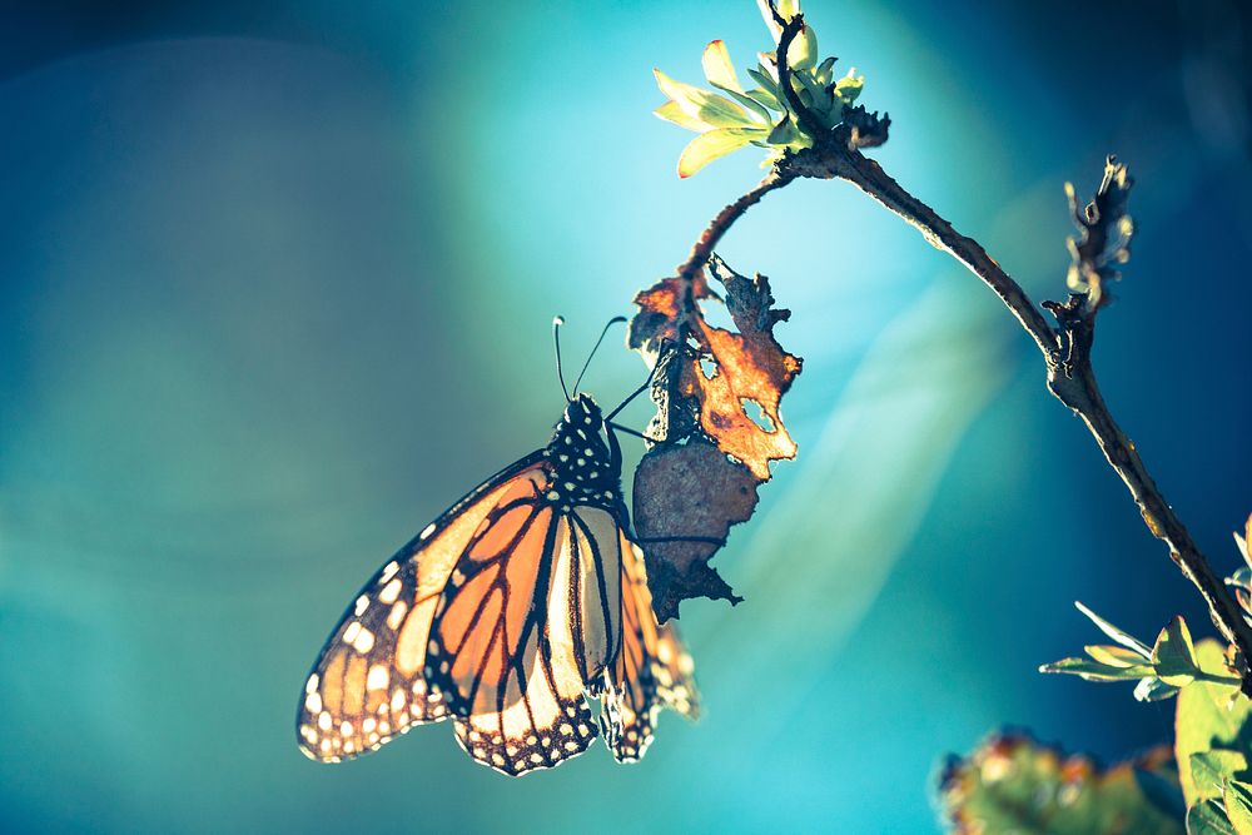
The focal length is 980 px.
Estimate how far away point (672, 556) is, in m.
0.143
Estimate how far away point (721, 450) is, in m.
0.143
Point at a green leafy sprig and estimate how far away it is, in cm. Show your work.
Pixel: (1142, 661)
Opposite edges: (1042, 666), (1237, 679)
Size in pixels = sqrt((1237 - 1042)**2 + (679 - 666)**2) = 195 px
Physical size ~ 2.1 cm
Distance = focal length * physical size / size in pixels = 980 * 2.1 / 195 = 10.6 cm
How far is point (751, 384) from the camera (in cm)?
13.9
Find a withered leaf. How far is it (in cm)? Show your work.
Pixel: (705, 426)
Opposite edges: (675, 616), (725, 266)
Size in pixels = sqrt((725 - 675)**2 + (616 - 266)**2) = 354 px
Physical size ~ 5.1 cm
Distance = focal length * physical size / size in pixels = 980 * 5.1 / 354 = 14.1 cm
